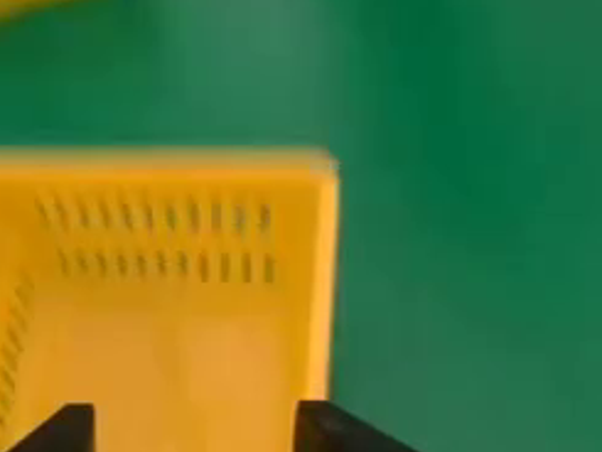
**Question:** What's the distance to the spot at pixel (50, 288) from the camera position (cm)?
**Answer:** 27.5 cm

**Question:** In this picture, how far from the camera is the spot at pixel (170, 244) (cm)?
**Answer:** 25.3 cm

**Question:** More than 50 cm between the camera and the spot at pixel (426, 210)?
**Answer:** no

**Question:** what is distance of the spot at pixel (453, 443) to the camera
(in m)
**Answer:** 0.247 m

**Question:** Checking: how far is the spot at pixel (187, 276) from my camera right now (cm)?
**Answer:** 26.6 cm

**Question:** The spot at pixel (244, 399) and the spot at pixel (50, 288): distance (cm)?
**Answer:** 8.2 cm

